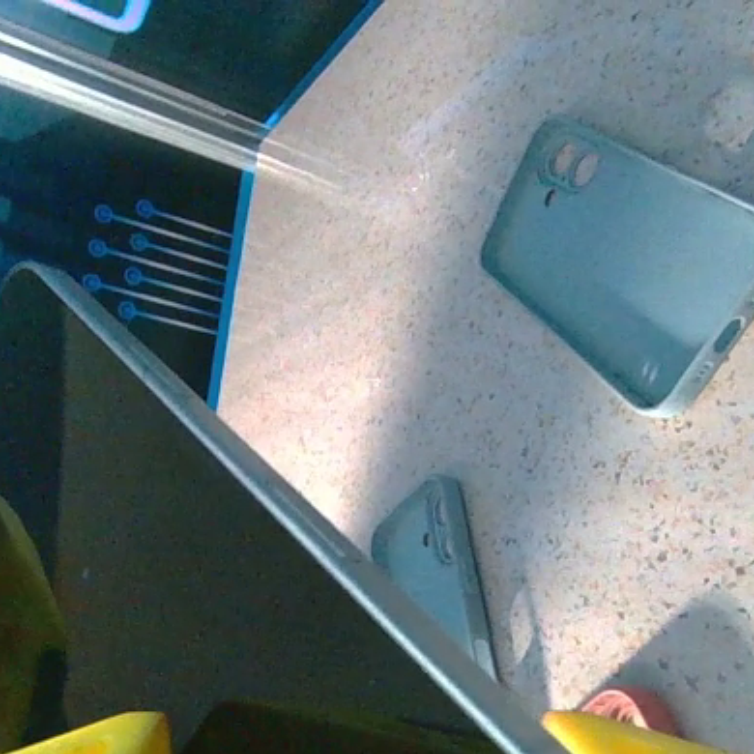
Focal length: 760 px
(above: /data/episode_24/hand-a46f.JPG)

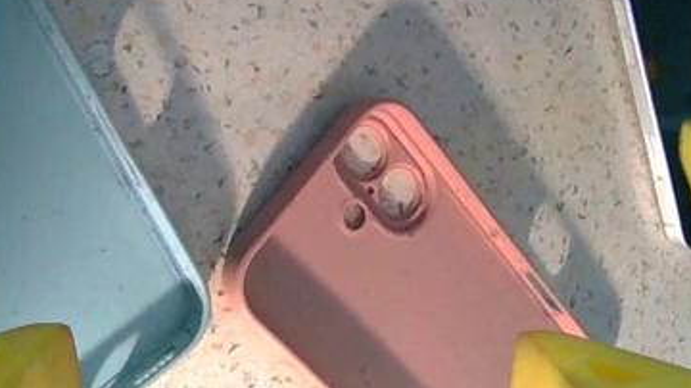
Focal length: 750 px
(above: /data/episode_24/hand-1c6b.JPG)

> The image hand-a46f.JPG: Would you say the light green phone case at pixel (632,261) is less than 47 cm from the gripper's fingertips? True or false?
True
